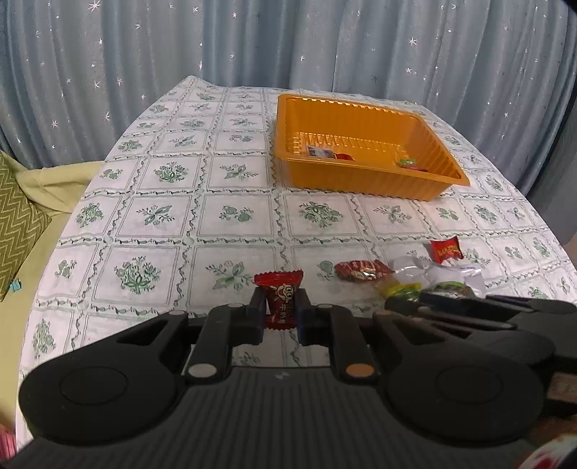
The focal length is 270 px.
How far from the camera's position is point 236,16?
22.41 inches

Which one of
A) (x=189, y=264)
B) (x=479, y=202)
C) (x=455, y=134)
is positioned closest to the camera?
(x=189, y=264)

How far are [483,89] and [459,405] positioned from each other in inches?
44.91

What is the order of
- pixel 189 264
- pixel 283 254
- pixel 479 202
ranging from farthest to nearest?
1. pixel 479 202
2. pixel 283 254
3. pixel 189 264

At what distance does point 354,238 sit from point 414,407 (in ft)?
0.868

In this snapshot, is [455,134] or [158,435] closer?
[158,435]

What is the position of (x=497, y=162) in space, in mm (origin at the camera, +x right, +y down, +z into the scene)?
(1112, -341, 1021)

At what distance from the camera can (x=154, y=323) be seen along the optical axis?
0.273 ft

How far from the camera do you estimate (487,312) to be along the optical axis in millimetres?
145

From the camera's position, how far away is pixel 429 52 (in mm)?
629

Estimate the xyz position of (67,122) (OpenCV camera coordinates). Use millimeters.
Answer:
(-777, -384, 689)

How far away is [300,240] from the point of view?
29.2 cm

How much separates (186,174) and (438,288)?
35.0cm

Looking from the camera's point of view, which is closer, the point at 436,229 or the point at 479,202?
the point at 436,229

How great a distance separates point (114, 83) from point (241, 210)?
0.704 m

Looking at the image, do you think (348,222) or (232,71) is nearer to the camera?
(348,222)

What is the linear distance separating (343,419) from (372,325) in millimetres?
50

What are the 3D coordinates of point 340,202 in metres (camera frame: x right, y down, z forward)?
(0.077, -0.034, 0.344)

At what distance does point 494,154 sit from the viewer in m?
1.008

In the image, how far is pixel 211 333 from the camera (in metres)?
0.079

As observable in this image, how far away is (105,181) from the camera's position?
0.337 metres

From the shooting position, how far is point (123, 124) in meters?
0.728

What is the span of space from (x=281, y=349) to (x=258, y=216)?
0.159 m
